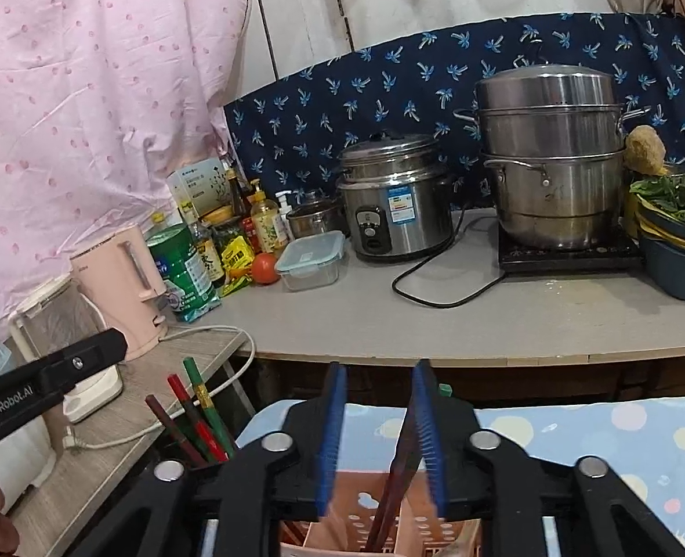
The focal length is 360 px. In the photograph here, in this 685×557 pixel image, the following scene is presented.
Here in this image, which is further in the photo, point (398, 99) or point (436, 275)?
point (398, 99)

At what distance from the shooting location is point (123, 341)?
0.171 metres

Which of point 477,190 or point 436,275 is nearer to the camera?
point 436,275

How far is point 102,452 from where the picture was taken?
401mm

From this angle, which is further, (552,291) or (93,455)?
(552,291)

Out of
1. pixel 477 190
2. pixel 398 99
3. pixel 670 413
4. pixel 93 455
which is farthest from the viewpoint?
pixel 477 190

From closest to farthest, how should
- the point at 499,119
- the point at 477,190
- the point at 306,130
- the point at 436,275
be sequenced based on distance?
the point at 499,119 → the point at 436,275 → the point at 477,190 → the point at 306,130

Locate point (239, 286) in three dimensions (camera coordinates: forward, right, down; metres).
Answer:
(0.903, -0.265, 0.019)

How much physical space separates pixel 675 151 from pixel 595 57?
12.33 inches

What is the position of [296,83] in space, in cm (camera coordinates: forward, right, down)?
(96.8, -15.0, -58.6)

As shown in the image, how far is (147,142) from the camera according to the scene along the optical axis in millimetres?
876

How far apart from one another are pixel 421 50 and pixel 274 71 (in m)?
0.541

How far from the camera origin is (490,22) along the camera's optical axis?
683mm

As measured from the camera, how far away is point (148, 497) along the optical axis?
58 millimetres

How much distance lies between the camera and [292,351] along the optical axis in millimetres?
593

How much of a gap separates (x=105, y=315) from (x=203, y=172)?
62.9cm

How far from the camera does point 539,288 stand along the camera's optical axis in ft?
1.831

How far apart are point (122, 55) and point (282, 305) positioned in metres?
0.859

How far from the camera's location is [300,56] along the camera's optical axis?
1024 mm

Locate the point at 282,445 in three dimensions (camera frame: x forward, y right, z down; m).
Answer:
(0.078, -0.015, 0.039)

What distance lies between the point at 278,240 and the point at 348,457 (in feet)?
2.351

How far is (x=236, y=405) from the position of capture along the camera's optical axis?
706 millimetres
